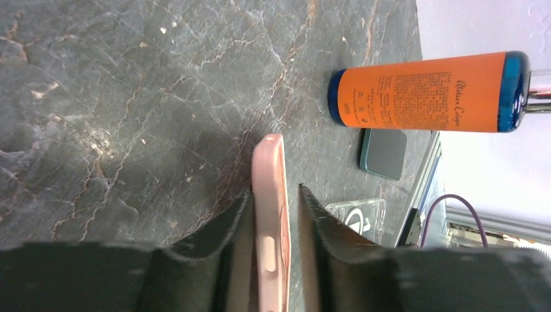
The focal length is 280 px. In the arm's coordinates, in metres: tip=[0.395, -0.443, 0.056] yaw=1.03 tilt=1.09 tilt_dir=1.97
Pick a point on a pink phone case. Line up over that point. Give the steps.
Pink phone case: pixel (268, 154)
Going straight down, the gripper lands at: (225, 182)
Error right in the image ≈ -0.008 m (measured parallel to the ground, though from here the point appears right of the landing spot)
Error up in the image ≈ 0.020 m
Image right, in the arm's axes = (cos(yaw), sin(yaw)) = (cos(1.03), sin(1.03)) = (0.515, 0.857)
Image up, in the arm's axes = (-sin(yaw), cos(yaw)) = (-0.857, 0.515)
Move = error right * image right + error up * image up = -0.008 * (0.515, 0.857) + 0.020 * (-0.857, 0.515) = (-0.021, 0.003) m
New position = tip + move = (0.395, -0.443) + (-0.021, 0.003) = (0.374, -0.440) m
Distance to move = sqrt((-0.021)^2 + 0.003^2) = 0.021 m
Lined up to begin with (within 0.02 m)? 0.021 >= 0.02, so no
